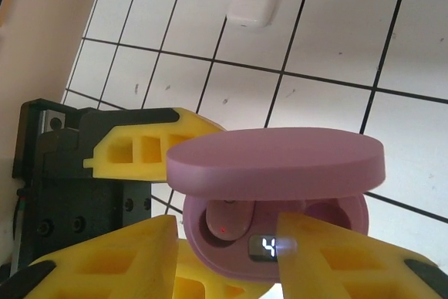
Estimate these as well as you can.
So is the open lilac charging case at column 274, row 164 left of the fingers, or right of them?

To grasp the open lilac charging case, the jaws have to slide right.

Using the camera on the wrist, should the hand be nudged up or down to point right at the open lilac charging case?

As shown by the wrist cam, the gripper reaches the open lilac charging case in aim by moving up.

